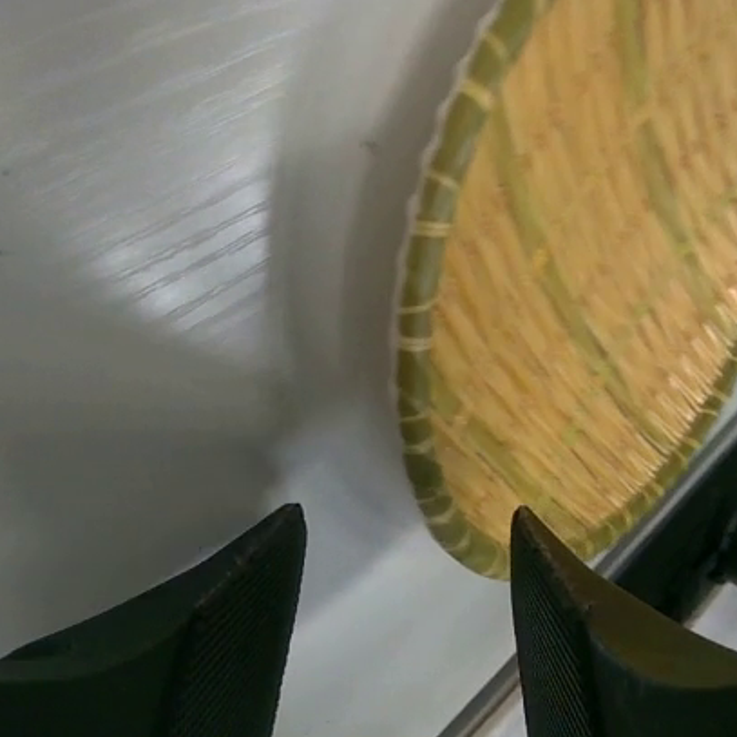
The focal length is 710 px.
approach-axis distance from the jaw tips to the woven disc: 80 millimetres
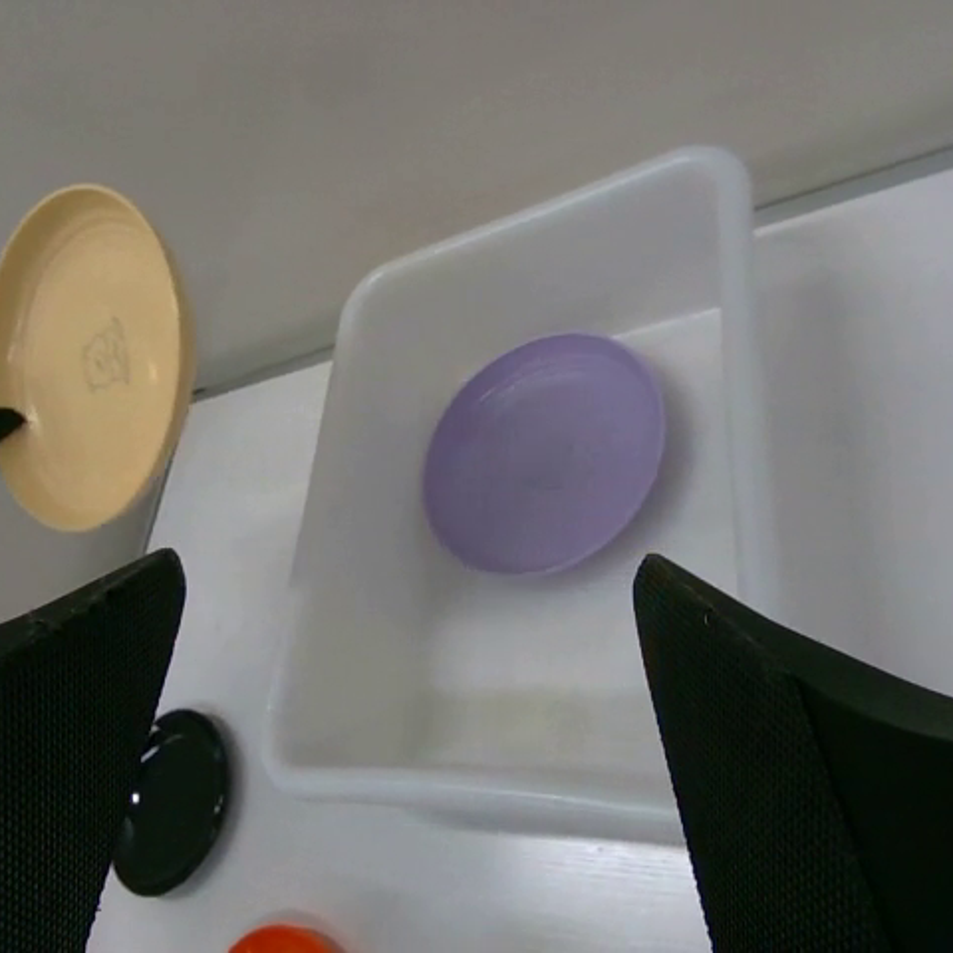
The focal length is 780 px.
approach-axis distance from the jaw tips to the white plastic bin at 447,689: 160 millimetres
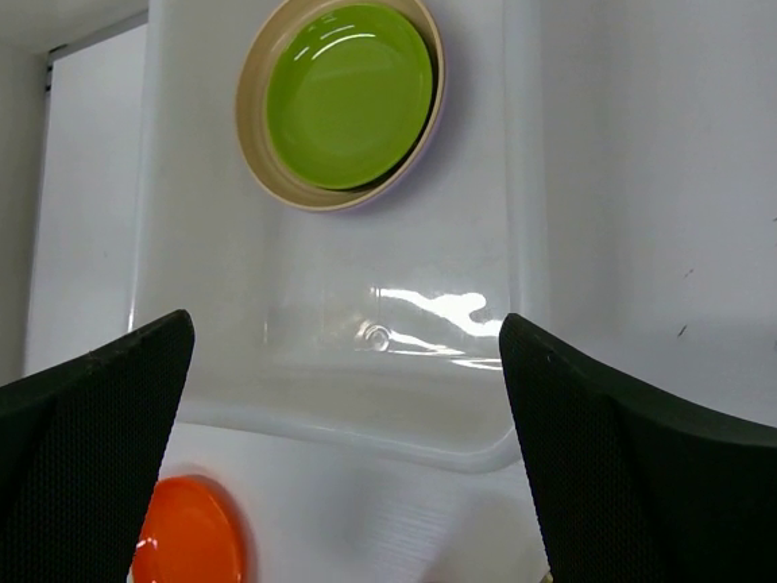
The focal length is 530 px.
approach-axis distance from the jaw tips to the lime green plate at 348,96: 298 millimetres
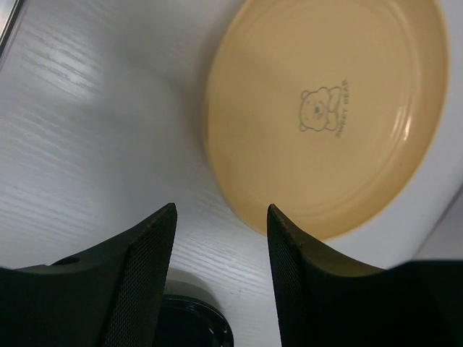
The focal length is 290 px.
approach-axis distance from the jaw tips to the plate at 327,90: 104 millimetres
